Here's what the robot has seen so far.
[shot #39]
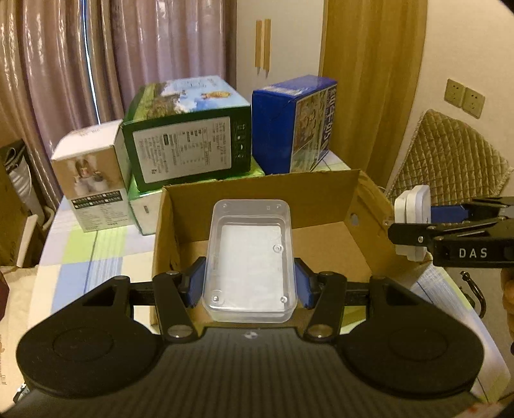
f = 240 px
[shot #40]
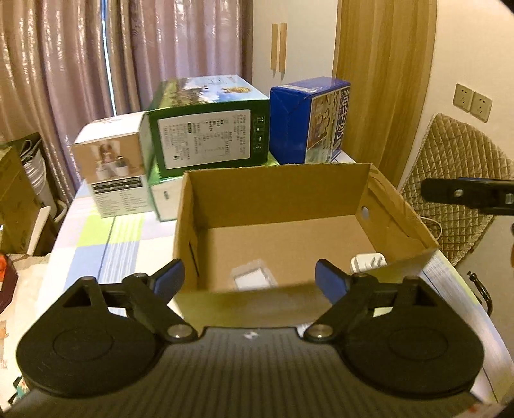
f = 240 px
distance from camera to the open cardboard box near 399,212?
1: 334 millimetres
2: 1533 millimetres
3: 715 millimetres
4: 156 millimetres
1: 334 millimetres
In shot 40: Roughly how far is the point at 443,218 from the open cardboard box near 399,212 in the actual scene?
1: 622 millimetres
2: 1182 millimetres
1: 622 millimetres
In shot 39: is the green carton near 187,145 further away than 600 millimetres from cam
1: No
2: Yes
1: No
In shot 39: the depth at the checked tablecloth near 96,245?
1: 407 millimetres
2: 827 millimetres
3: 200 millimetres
1: 407 millimetres
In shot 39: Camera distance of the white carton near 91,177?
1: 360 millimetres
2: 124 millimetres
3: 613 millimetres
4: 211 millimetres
1: 360 millimetres
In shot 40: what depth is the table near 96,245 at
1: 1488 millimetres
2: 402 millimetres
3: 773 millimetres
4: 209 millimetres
2: 402 millimetres
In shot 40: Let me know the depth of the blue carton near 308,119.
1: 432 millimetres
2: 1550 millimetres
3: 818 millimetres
1: 432 millimetres
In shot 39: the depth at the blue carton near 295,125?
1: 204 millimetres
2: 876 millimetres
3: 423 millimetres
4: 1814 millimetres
3: 423 millimetres
